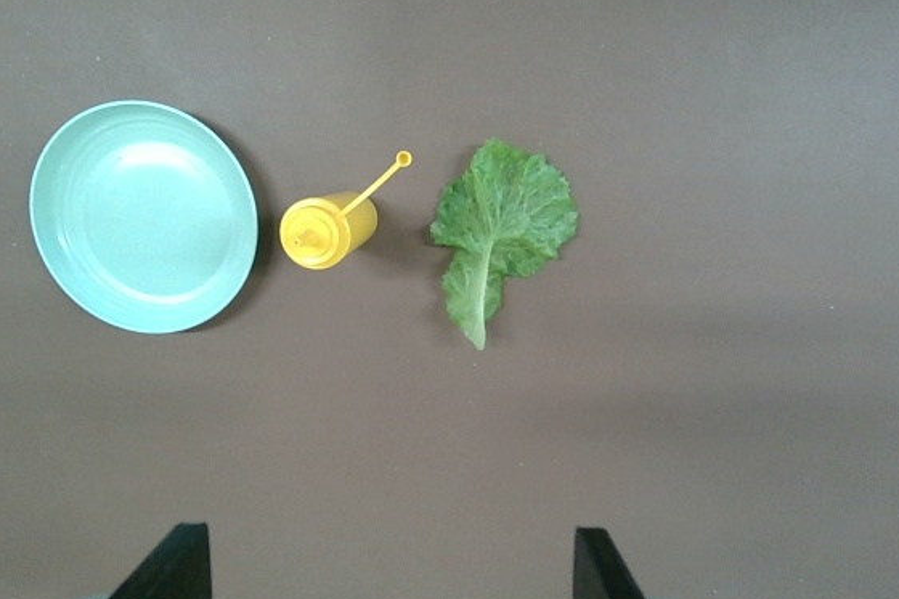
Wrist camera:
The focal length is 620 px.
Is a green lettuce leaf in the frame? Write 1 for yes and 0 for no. 1
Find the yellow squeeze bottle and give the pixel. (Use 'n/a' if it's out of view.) [326, 230]
